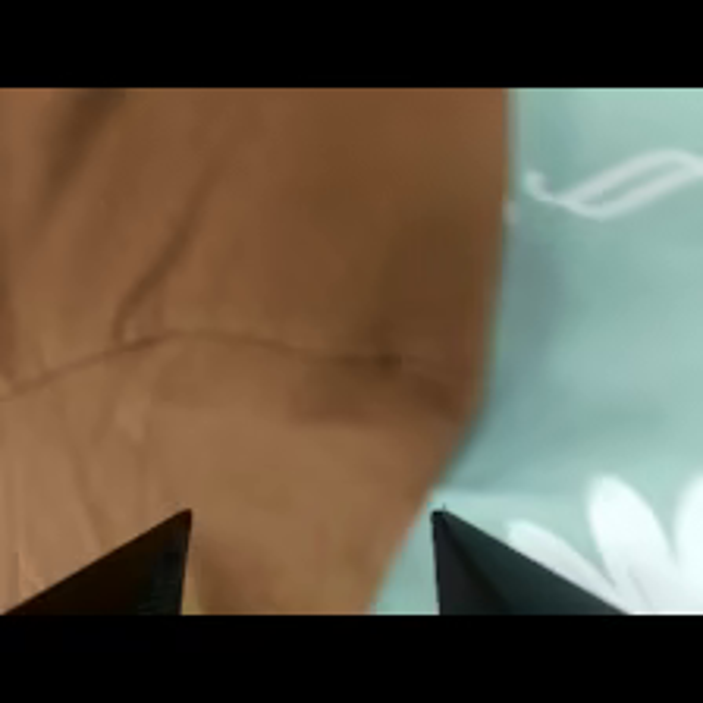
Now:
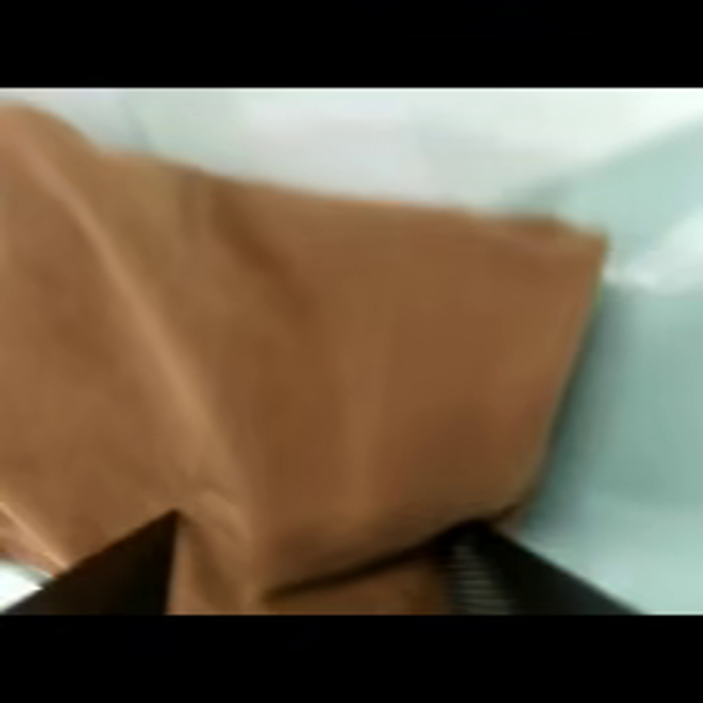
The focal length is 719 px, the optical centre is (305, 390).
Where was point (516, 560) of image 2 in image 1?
on the gripper
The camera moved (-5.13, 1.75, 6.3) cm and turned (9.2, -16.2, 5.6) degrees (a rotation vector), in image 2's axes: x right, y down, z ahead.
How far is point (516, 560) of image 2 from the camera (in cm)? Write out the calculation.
Match in image 1: it moves with the camera, so can't triangulate
Depth ≈ 15.8 cm
